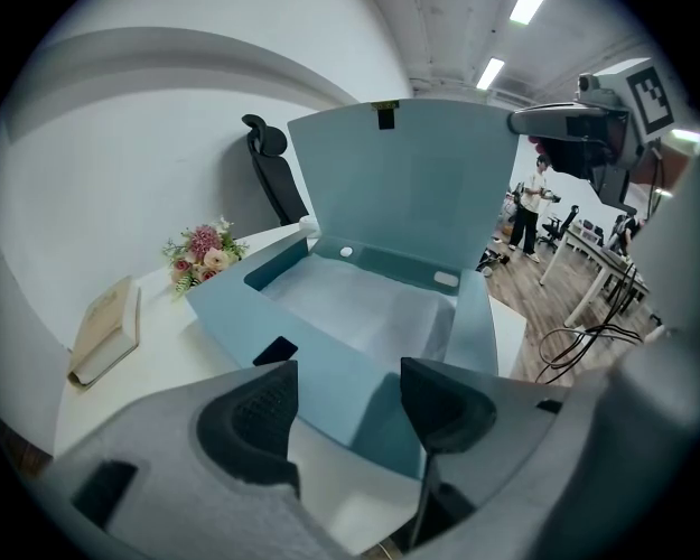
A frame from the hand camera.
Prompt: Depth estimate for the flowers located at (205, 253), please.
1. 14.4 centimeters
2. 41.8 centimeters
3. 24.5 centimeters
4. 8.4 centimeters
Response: 3. 24.5 centimeters

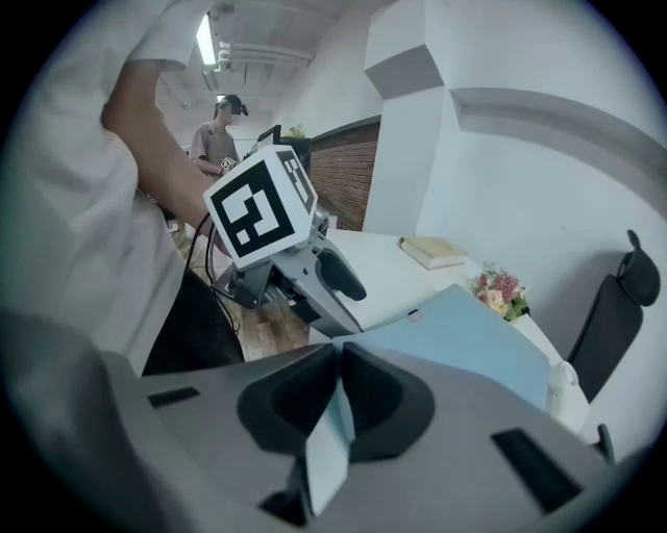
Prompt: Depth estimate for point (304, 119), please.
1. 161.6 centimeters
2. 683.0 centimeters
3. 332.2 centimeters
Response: 1. 161.6 centimeters

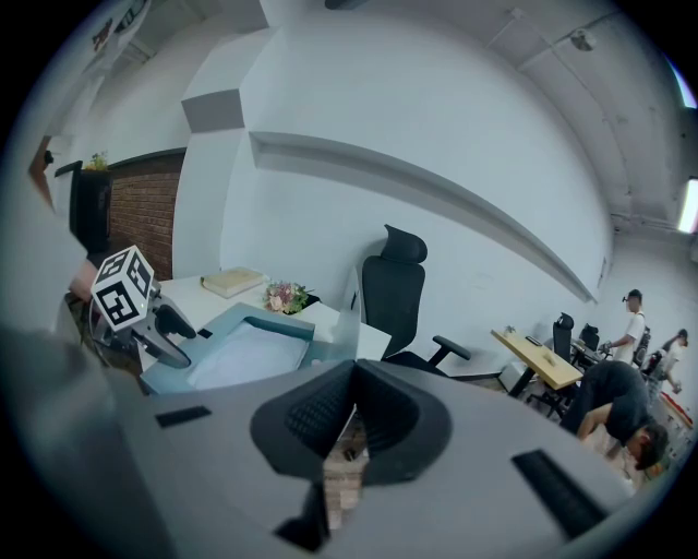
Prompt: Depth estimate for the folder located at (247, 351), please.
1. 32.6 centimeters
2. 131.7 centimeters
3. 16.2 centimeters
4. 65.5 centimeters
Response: 1. 32.6 centimeters

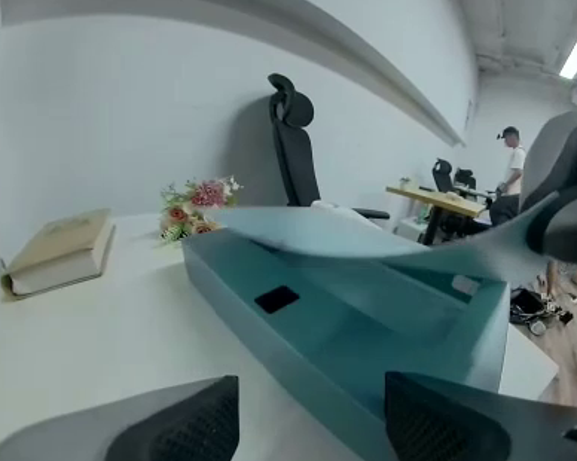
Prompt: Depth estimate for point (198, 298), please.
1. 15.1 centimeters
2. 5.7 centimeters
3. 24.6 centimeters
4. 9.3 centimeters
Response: 3. 24.6 centimeters

